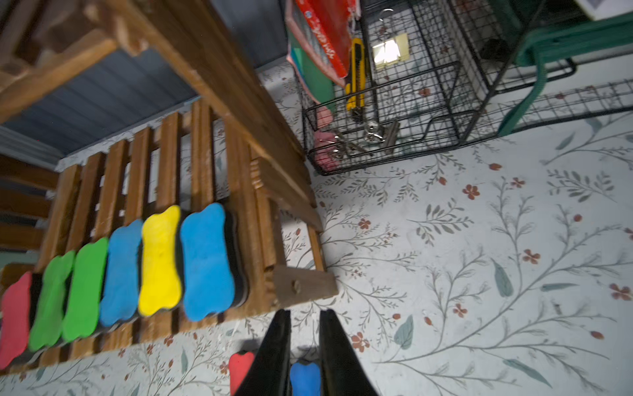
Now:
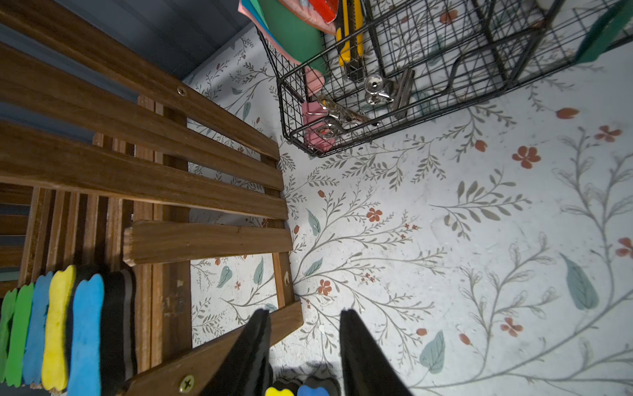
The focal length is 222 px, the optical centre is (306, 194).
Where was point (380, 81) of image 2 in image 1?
[376, 126]
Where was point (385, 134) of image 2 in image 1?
[376, 164]
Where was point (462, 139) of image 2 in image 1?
[430, 175]
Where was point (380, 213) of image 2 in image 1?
[369, 223]
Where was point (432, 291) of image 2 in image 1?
[405, 284]
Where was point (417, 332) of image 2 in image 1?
[393, 316]
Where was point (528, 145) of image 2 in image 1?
[472, 184]
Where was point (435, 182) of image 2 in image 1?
[411, 203]
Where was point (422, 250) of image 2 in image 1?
[400, 253]
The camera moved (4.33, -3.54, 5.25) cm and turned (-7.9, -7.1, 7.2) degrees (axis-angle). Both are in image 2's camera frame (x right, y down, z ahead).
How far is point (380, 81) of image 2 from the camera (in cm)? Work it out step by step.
In image 1: (376, 126)
Lens distortion: small, but non-square pixels can throw off triangulation
Estimated depth ≈ 22.8 cm
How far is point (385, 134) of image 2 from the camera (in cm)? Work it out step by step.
In image 1: (376, 164)
Lens distortion: small
Without the rotation = (376, 164) rotated by (7.9, 7.1, -7.2) degrees = (404, 119)
Shift in x = 404 - 385 = 19 px
Pixels from centre = 404 - 306 = 98 px
Depth = (focal length * move right - pixels from centre * move ahead) / shift = (222 * 4.33 - 98 * 5.25) / 19 = (961.26 - 514.5) / 19 = 446.76 / 19 = 23.5 cm
